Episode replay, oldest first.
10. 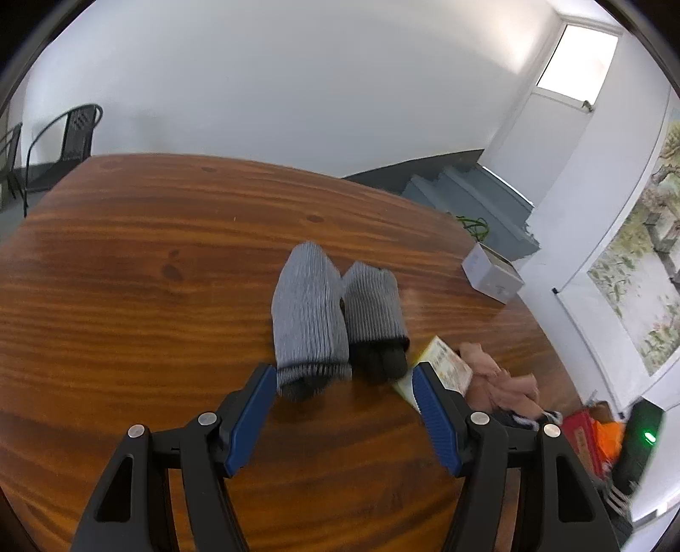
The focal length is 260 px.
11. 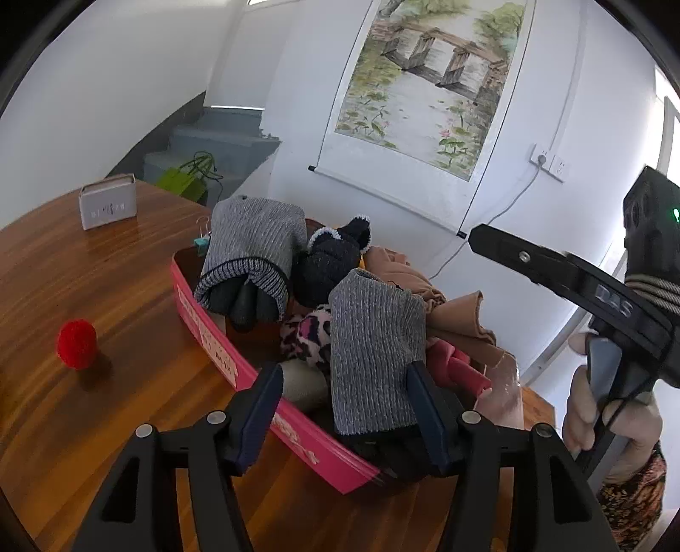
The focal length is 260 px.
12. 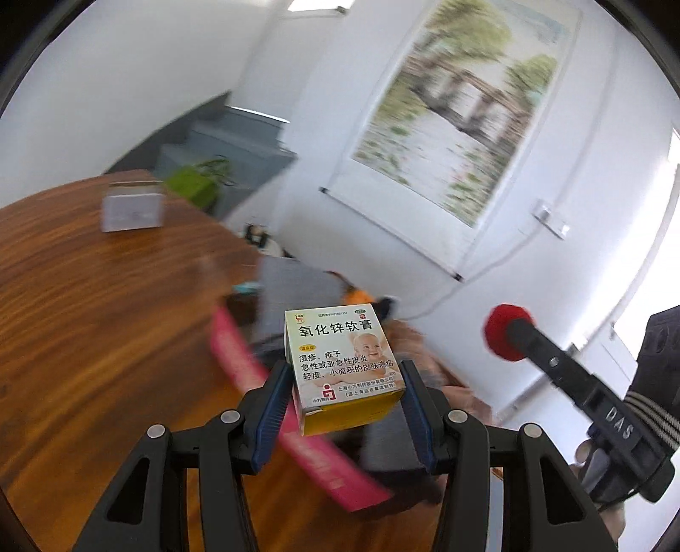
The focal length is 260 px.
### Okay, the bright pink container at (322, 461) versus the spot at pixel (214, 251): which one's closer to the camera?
the bright pink container at (322, 461)

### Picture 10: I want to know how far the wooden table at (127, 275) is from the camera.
roughly 18.6 centimetres

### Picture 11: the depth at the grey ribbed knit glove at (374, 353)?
roughly 12.1 centimetres

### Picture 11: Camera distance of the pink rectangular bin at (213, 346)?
roughly 16.2 centimetres

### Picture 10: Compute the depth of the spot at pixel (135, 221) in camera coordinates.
roughly 23.2 centimetres

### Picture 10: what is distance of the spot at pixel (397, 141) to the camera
roughly 149.9 centimetres

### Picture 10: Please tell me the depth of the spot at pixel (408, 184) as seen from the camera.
roughly 176.2 centimetres

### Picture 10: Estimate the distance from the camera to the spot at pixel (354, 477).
roughly 15.5 centimetres

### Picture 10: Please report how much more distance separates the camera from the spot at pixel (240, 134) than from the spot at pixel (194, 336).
roughly 107.4 centimetres

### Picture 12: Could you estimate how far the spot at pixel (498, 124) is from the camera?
roughly 75.5 centimetres

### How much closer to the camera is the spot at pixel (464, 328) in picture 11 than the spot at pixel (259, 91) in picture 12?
115.4 centimetres

